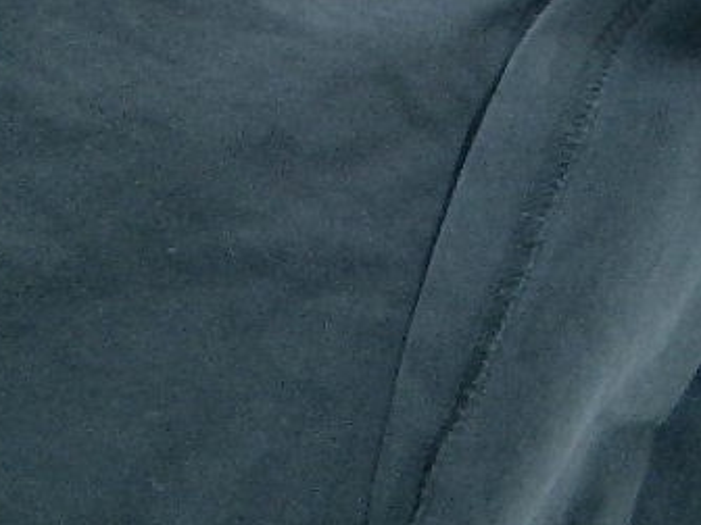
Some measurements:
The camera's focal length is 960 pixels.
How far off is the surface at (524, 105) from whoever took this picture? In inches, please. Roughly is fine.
9 in
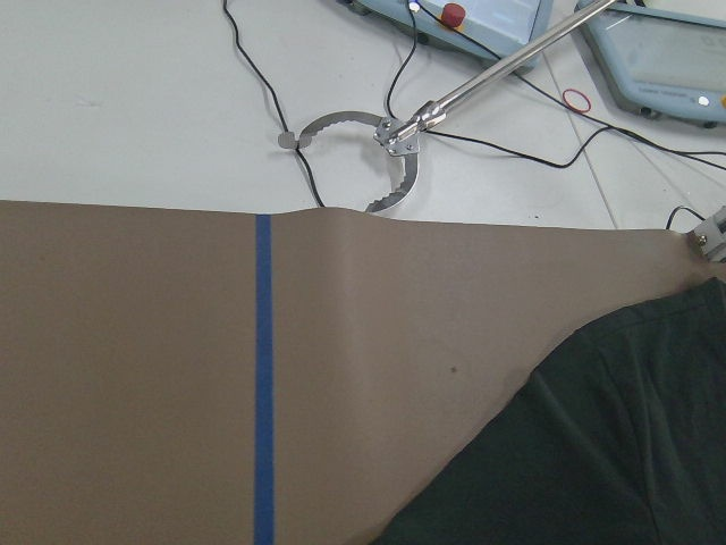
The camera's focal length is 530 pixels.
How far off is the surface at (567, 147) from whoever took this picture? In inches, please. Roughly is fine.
26 in
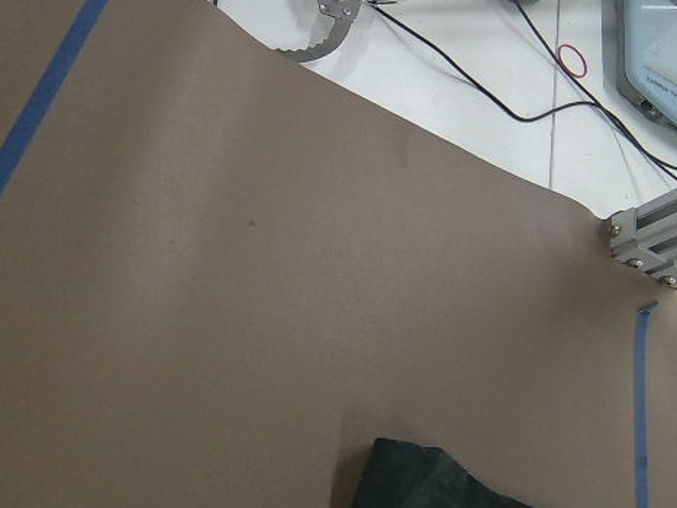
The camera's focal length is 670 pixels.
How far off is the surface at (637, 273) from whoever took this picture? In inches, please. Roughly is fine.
19 in
